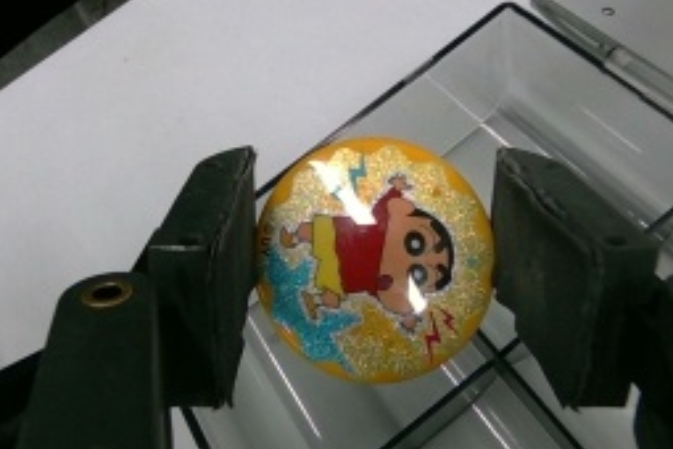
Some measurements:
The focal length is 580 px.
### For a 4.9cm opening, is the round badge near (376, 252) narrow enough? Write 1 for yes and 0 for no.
1

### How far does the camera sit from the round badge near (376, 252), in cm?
Approximately 8.9cm.

